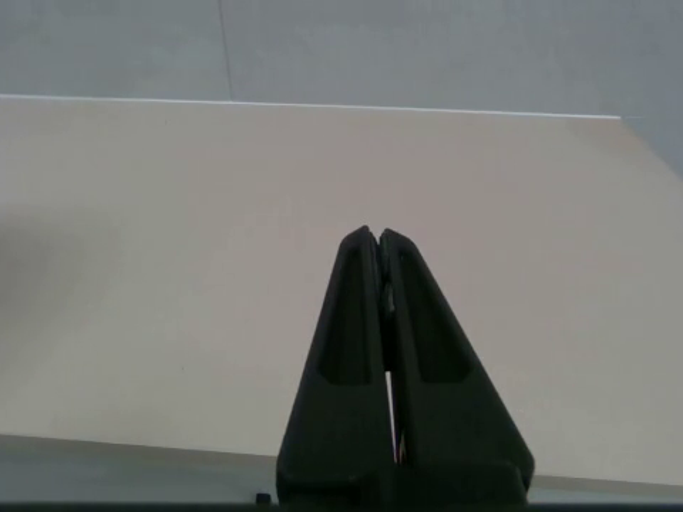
### how far away is the spot at pixel (652, 414) from the camera in this shot
A: 317 mm
B: 191 mm
A

### how far away is the spot at pixel (453, 222) from the camera in this shot
A: 469 mm
B: 335 mm
A

### how far away is the spot at pixel (345, 49) from the camera in this shot
A: 646 mm
B: 1150 mm
C: 363 mm
A

### how far away is the spot at pixel (621, 461) from the camera in this shot
A: 141 mm
B: 291 mm
B

### how far away is the spot at pixel (215, 59) from the camera in this shot
A: 1559 mm
B: 1018 mm
C: 665 mm
C

